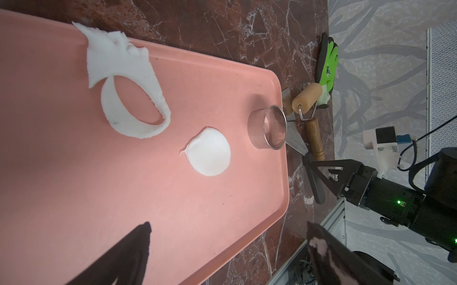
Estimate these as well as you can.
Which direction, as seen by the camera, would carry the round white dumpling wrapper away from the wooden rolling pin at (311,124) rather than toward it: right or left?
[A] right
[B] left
[B] left
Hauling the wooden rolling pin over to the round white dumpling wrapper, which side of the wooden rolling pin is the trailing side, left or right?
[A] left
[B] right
[B] right
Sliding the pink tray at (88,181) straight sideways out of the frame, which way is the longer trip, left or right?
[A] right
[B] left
[A] right
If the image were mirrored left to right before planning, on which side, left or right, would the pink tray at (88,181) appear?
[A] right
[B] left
[A] right
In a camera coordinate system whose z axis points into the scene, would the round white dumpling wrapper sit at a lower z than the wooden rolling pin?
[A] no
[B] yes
[B] yes
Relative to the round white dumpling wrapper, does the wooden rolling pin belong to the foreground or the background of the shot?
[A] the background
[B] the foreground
[A] the background
